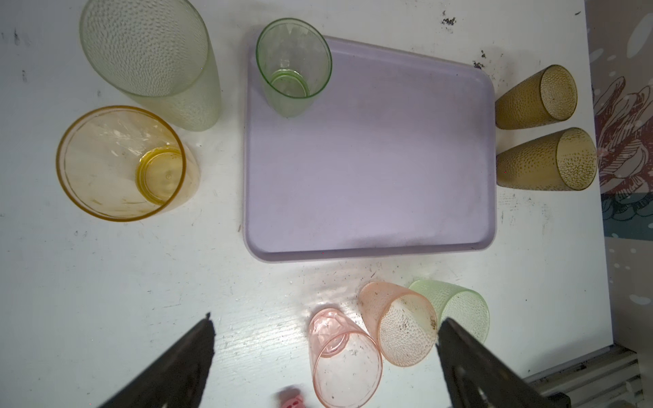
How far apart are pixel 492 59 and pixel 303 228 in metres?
0.415

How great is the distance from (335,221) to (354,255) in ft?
0.161

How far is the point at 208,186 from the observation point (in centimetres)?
27.2

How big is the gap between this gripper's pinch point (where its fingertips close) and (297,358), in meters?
0.246

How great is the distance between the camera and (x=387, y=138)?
33.0 centimetres

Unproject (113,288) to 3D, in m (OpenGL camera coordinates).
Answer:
(-0.227, -0.090, -0.245)

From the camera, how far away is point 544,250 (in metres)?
0.408

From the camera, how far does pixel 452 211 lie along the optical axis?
35.6 centimetres

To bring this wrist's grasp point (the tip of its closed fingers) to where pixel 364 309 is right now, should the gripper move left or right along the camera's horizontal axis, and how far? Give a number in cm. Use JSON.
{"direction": "right", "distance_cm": 4.8}

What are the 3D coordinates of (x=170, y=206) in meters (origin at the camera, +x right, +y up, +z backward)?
(-0.130, -0.006, -0.193)

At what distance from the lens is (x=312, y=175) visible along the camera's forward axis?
0.988 ft

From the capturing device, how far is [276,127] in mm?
291

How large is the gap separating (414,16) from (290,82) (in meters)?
0.226

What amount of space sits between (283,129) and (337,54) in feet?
0.410

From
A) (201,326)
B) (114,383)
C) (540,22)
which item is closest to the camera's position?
(201,326)

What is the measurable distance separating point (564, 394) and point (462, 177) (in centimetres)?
40.5

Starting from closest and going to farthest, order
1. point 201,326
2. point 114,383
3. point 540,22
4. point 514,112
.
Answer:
1. point 201,326
2. point 114,383
3. point 514,112
4. point 540,22

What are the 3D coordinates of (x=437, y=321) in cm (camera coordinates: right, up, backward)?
(12.6, -12.8, -25.7)

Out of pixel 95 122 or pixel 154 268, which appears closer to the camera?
pixel 95 122

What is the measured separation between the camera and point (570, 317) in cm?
42.0

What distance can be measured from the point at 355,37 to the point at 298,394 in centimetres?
45.5

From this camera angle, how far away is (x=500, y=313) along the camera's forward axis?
0.379 metres

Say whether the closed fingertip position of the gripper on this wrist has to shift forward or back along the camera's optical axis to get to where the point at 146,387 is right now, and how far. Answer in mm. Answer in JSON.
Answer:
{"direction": "back", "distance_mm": 32}

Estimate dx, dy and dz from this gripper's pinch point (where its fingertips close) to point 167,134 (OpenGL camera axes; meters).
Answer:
(-0.142, 0.105, -0.113)

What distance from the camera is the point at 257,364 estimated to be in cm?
28.0

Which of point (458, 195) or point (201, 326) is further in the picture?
point (458, 195)

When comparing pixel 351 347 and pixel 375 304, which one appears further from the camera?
pixel 351 347
